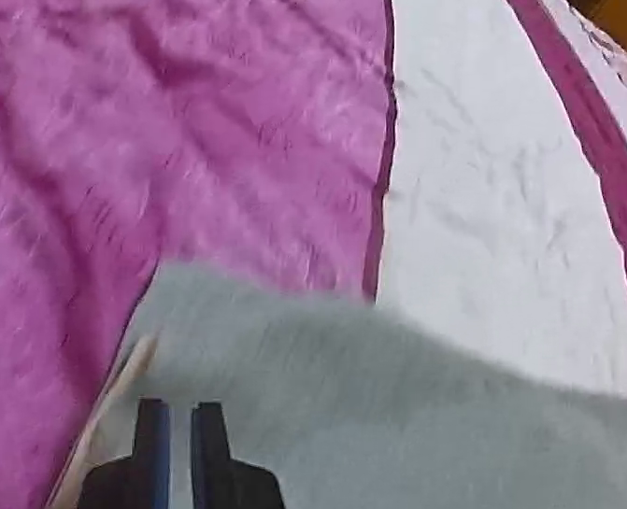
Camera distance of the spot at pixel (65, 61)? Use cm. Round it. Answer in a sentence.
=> The spot at pixel (65, 61) has a depth from the camera of 27 cm.
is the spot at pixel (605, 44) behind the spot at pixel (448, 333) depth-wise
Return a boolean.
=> True
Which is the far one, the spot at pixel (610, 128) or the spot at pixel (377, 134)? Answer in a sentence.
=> Of the spot at pixel (610, 128) and the spot at pixel (377, 134), the one sitting further away is the spot at pixel (610, 128).
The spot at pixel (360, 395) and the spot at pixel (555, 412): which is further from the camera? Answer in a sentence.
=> Of the spot at pixel (360, 395) and the spot at pixel (555, 412), the camera is farther from the spot at pixel (555, 412).
